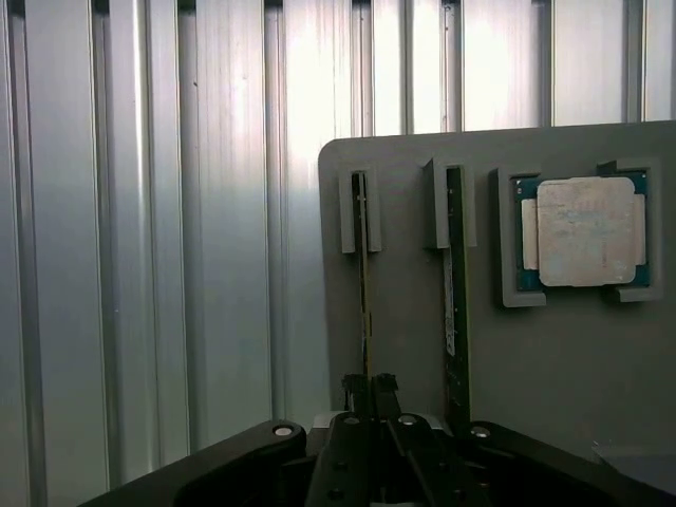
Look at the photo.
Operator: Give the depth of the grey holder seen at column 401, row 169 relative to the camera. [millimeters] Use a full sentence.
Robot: Looking through the camera, the grey holder seen at column 401, row 169 is about 180 millimeters away.
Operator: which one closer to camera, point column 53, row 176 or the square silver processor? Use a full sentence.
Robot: Out of point column 53, row 176 and the square silver processor, closest to the camera is the square silver processor.
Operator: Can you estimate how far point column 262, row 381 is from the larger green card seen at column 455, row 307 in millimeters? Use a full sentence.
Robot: Going straight from the larger green card seen at column 455, row 307 to point column 262, row 381 covers 93 millimeters.
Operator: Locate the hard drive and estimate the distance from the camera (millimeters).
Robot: I don't see any hard drive in this image.
